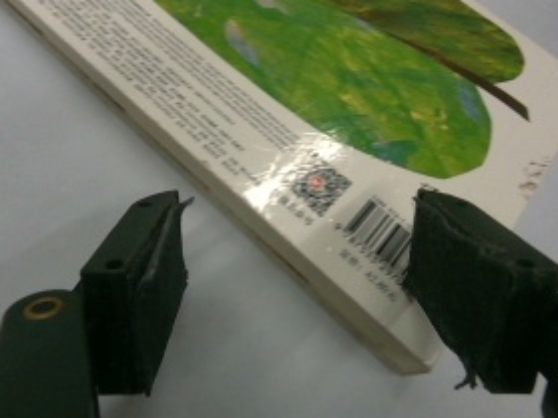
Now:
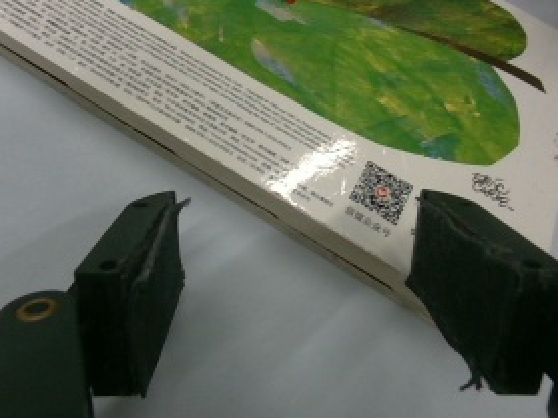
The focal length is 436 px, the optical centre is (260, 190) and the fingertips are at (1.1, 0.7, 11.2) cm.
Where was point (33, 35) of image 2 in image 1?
out of view
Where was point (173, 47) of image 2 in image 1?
[148, 14]
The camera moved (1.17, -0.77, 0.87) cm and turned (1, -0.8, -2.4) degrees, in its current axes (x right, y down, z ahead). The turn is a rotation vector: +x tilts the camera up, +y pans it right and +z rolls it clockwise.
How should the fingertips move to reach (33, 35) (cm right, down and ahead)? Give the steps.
Same point in image 1: out of view, so can't triangulate
Estimated depth ~ 12.0 cm
Right of the camera = (x - centre x) * depth / focal length = (33 - 260) * 12.0 / 436 = -6.2 cm
Down from the camera = (y - centre y) * depth / focal length = (35 - 190) * 12.0 / 436 = -4.3 cm
From the fingertips = (right, down, depth) - fingertips = (-6.2, -4.3, 12.0) - (1.1, 0.7, 11.2) = (-7.3, -5.0, 0.8) cm
Between the fingers? no
